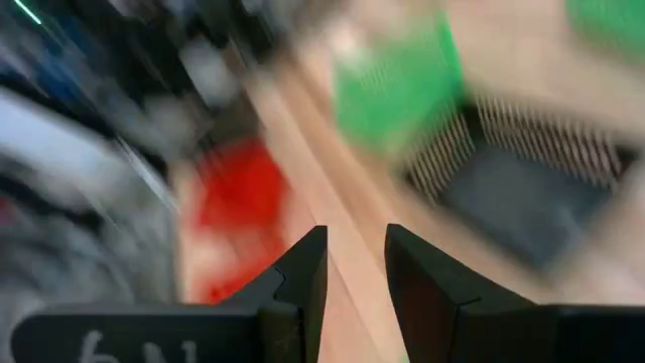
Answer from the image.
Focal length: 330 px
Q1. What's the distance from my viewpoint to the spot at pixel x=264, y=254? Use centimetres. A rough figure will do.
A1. 40 cm

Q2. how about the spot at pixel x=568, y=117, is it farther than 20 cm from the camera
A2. yes

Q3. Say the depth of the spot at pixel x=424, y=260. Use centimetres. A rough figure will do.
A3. 8 cm

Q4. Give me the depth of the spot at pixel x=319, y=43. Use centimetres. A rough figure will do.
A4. 56 cm

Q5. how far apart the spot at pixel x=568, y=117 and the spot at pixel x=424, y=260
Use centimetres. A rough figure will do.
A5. 29 cm

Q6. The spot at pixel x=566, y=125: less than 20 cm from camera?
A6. no

